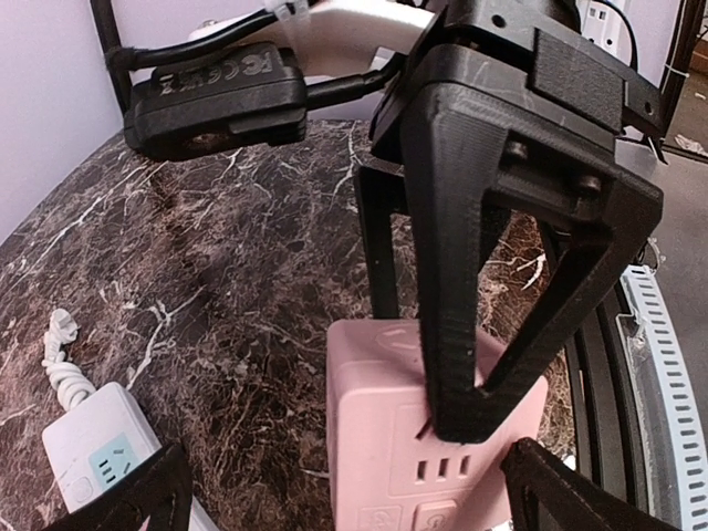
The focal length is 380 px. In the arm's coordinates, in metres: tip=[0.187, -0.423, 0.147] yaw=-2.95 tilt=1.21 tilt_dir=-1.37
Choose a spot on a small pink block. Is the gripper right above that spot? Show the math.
Small pink block: pixel (396, 478)
Spot straight below the gripper: (354, 468)
Error right in the image ~ 0.012 m
Error up in the image ~ -0.003 m
Image right, in the arm's axes = (cos(yaw), sin(yaw)) = (cos(-2.95), sin(-2.95)) = (-0.982, -0.190)
Image up, in the arm's axes = (-sin(yaw), cos(yaw)) = (0.190, -0.982)
Move = error right * image right + error up * image up = 0.012 * (-0.982, -0.190) + (-0.003) * (0.190, -0.982) = (-0.012, 0.001) m
New position = tip + move = (0.187, -0.423) + (-0.012, 0.001) = (0.175, -0.422) m
Length of the move = sqrt((-0.012)**2 + 0.001**2) = 0.012 m
Lined up (within 0.02 m)? 0.012 < 0.02, so yes
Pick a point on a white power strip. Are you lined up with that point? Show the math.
White power strip: pixel (104, 437)
Spot straight below the gripper: (354, 468)
Error right in the image ~ -0.164 m
Error up in the image ~ 0.034 m
Image right, in the arm's axes = (cos(yaw), sin(yaw)) = (cos(-2.95), sin(-2.95)) = (-0.982, -0.190)
Image up, in the arm's axes = (-sin(yaw), cos(yaw)) = (0.190, -0.982)
Move = error right * image right + error up * image up = -0.164 * (-0.982, -0.190) + 0.034 * (0.190, -0.982) = (0.168, -0.002) m
New position = tip + move = (0.187, -0.423) + (0.168, -0.002) = (0.355, -0.425) m
Length of the move = sqrt(0.168**2 + (-0.002)**2) = 0.168 m
Lined up (within 0.02 m)? 0.168 >= 0.02, so no
